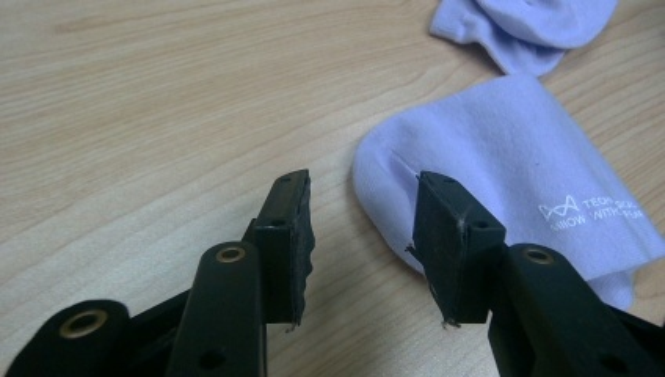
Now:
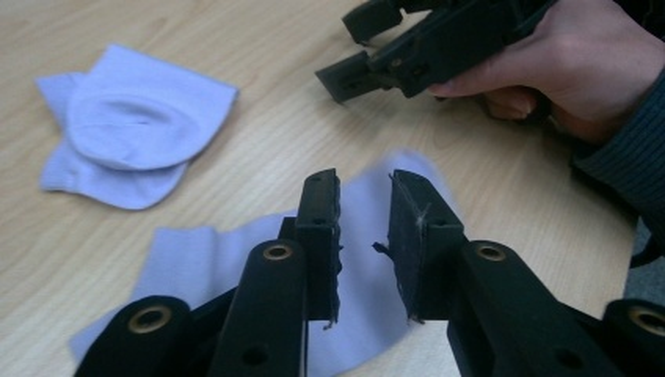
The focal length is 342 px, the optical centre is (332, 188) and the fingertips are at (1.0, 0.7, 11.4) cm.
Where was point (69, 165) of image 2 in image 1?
[464, 16]
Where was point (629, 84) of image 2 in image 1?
out of view
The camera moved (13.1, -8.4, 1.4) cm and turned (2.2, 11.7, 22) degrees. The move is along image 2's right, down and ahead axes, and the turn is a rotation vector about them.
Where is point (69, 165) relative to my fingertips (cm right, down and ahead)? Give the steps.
Match in image 1: (464, 16)
Lens distortion: small
Without the rotation = (464, 16) rotated by (-2.2, -11.7, -22) degrees = (322, 16)
Parallax in x = 322 - 69 = 253 px
Pixels from centre = 322 - 332 = -10 px
Depth = (focal length * move right - pixels from centre * move ahead) / parallax = (342 * 13.1 - (-10) * 1.4) / 253 = (4480.2 - (-14)) / 253 = 4494.2 / 253 = 17.8 cm
Right of the camera: about -13.9 cm
Down from the camera: about -1.2 cm
Offset = (right, down, depth) - fingertips = (-13.9, -1.2, 17.8) - (1.0, 0.7, 11.4) = (-14.9, -1.9, 6.4) cm
Between the fingers? no
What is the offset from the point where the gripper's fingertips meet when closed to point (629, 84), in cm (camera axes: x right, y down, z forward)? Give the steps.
Match in image 1: out of view, so can't triangulate
Estimated depth: about 17.4 cm
Right of the camera: about 15.3 cm
Down from the camera: about -5.4 cm
Offset = (right, down, depth) - fingertips = (15.3, -5.4, 17.4) - (1.0, 0.7, 11.4) = (14.3, -6.1, 6.0) cm
Between the fingers? no
